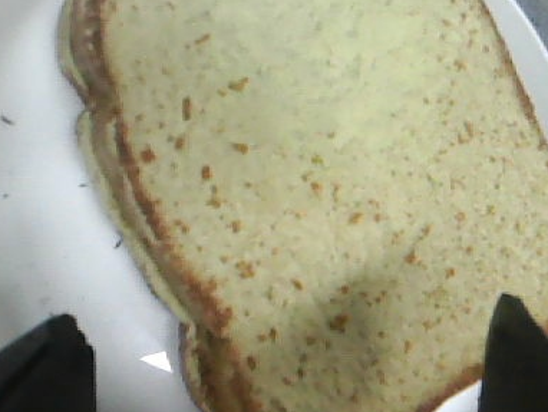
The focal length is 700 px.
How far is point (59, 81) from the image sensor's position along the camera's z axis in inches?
7.35

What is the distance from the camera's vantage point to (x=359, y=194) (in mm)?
169

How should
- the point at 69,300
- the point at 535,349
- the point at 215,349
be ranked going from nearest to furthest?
the point at 535,349 → the point at 215,349 → the point at 69,300

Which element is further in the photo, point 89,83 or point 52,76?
point 52,76

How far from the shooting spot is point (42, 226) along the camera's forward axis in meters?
0.181

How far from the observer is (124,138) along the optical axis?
0.507 feet

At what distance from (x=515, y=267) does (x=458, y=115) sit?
42 mm

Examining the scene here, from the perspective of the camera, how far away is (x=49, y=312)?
17.7 centimetres

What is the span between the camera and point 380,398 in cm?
16.1

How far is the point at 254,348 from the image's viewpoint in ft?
0.507

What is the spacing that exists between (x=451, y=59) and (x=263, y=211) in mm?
68

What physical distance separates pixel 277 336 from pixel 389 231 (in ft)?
0.124

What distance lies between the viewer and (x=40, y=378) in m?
0.092

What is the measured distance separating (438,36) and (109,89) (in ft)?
0.282

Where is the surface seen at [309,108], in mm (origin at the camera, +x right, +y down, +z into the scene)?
(8, -23, 169)

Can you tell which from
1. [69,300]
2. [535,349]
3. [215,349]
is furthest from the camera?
[69,300]

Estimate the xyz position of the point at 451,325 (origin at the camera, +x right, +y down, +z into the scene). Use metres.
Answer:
(0.043, 0.029, 0.170)

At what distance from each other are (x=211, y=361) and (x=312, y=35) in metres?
0.081

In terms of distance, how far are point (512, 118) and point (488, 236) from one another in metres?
0.034

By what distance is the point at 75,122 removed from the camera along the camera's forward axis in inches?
7.24

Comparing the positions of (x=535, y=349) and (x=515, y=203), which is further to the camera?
(x=515, y=203)

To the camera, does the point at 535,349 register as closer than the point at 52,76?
Yes

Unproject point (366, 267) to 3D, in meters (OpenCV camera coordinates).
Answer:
(0.022, 0.015, 0.166)
